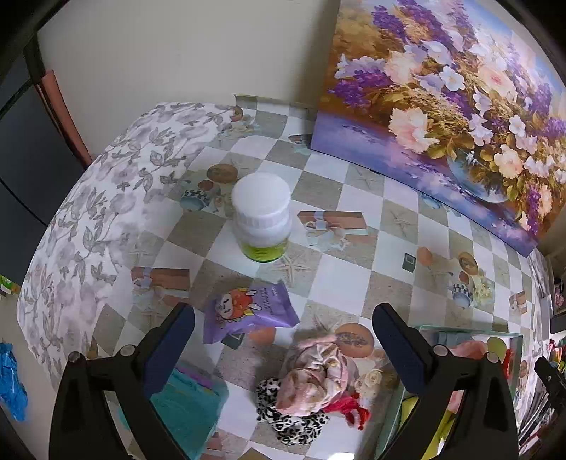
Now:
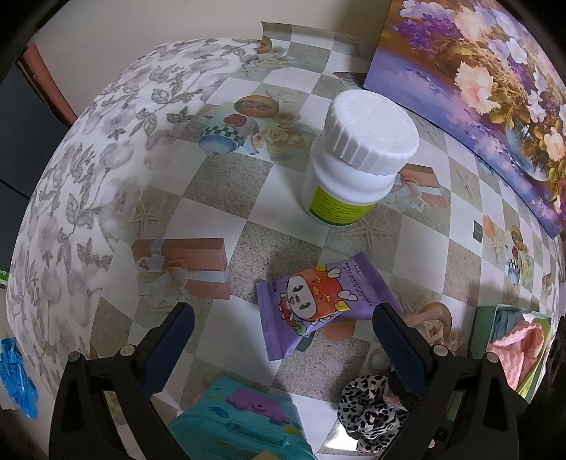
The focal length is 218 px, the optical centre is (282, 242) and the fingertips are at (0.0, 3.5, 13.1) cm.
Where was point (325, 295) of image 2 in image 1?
[240, 305]
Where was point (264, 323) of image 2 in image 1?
[205, 323]
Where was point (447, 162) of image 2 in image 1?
[381, 204]
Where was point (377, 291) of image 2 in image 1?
[285, 308]
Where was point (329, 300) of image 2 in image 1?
[241, 308]
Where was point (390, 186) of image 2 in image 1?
[281, 234]
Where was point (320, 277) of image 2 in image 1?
[240, 294]
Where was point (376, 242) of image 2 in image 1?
[296, 275]
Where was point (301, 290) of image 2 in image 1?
[227, 302]
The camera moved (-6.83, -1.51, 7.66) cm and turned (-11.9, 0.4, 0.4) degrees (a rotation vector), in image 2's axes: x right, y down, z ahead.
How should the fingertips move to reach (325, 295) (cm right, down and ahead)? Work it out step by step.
In image 1: (240, 305)
Lens distortion: small
Corrected for the turn = (240, 305) rotated by (11.9, -0.4, -0.4) degrees = (240, 258)
Parallax in x = 240 - 325 = -85 px
Pixels from centre = 240 - 282 = -42 px
Depth = (focal length * move right - pixels from centre * move ahead) / parallax = (218 * (-6.83) - (-42) * 7.66) / (-85) = (-1488.94 - (-321.72)) / (-85) = -1167.22 / (-85) = 13.7 cm
Right of the camera = (x - centre x) * depth / focal length = (325 - 282) * 13.7 / 218 = 2.7 cm
Down from the camera = (y - centre y) * depth / focal length = (295 - 242) * 13.7 / 218 = 3.3 cm
Offset = (right, down, depth) - fingertips = (2.7, 3.3, 13.7) - (0.0, 3.5, 13.1) = (2.7, -0.2, 0.6) cm
Between the fingers? maybe
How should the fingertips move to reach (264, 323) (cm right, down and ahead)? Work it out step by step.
In image 1: (205, 323)
Lens distortion: too large to triangulate
Estimated depth: about 14.0 cm
Right of the camera: about -1.2 cm
Down from the camera: about 5.5 cm
Offset = (right, down, depth) - fingertips = (-1.2, 5.5, 14.0) - (0.0, 3.5, 13.1) = (-1.2, 2.0, 0.9) cm
Between the fingers? no
